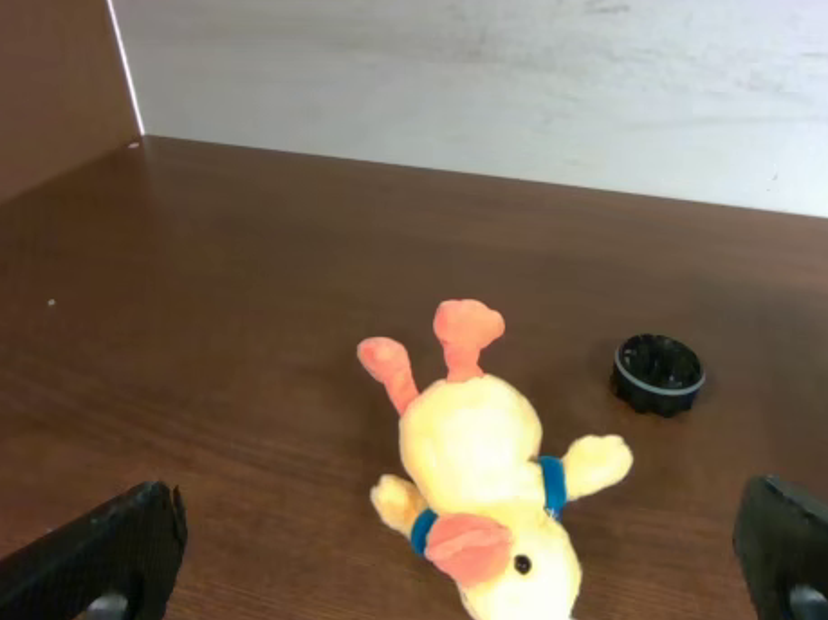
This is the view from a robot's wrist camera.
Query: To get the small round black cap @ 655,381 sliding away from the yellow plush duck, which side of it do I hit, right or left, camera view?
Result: left
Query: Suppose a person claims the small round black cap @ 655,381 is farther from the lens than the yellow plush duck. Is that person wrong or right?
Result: right
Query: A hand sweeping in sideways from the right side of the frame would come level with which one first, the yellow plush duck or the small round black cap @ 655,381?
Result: the small round black cap
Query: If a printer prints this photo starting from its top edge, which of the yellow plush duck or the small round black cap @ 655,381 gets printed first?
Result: the small round black cap
